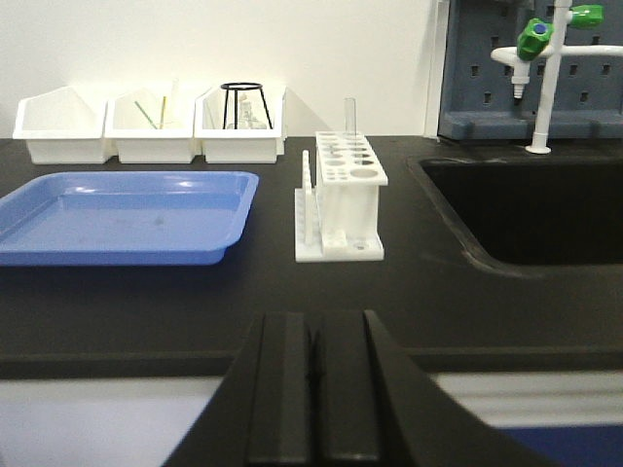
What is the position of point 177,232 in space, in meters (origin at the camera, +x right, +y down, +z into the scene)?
(-0.169, 0.018, 0.611)

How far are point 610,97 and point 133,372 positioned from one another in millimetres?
1085

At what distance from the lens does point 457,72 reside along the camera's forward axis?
101.3 centimetres

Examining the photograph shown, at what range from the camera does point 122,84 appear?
104.6cm

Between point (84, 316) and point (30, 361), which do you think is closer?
point (30, 361)

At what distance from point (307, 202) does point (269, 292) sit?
193 millimetres

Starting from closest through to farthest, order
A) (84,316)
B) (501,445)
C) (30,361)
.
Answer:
(501,445), (30,361), (84,316)

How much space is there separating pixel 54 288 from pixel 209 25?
699 mm

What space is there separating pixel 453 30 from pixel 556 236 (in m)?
0.461

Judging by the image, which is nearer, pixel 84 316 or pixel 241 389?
pixel 241 389

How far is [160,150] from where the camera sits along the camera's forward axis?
2.894 feet

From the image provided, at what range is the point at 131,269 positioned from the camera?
524 mm

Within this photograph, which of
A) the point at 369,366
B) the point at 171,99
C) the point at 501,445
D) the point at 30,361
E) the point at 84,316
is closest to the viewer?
the point at 501,445

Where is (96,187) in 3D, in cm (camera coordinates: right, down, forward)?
(-32.4, -4.7, 73.3)

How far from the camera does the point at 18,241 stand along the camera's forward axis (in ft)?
1.929

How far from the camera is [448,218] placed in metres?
0.647

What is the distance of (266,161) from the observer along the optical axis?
0.893 m

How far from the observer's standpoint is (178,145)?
87.6cm

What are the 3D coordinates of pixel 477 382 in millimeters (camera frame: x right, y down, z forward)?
(145, 143, 419)

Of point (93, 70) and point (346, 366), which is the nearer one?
point (346, 366)

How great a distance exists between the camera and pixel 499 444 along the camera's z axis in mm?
70

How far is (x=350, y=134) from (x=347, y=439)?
620 millimetres
